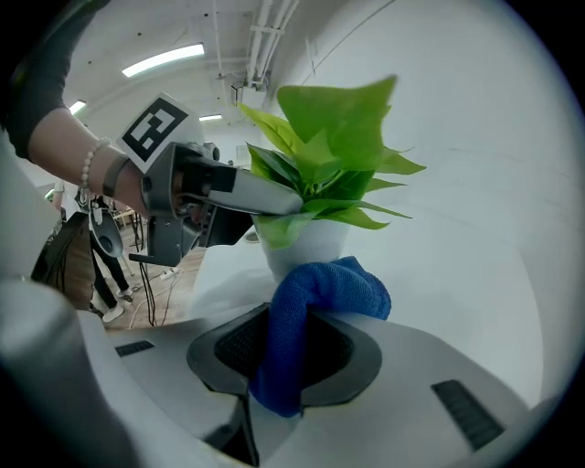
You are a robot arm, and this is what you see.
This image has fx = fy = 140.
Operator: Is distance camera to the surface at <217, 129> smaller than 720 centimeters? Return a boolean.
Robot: true
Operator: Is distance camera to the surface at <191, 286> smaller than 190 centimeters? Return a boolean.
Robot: true
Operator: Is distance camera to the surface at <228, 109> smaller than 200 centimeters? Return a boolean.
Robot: false
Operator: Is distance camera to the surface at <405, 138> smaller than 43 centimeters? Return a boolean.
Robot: false
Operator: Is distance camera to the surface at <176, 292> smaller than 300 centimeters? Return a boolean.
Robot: true
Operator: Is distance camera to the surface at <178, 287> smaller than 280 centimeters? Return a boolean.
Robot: true
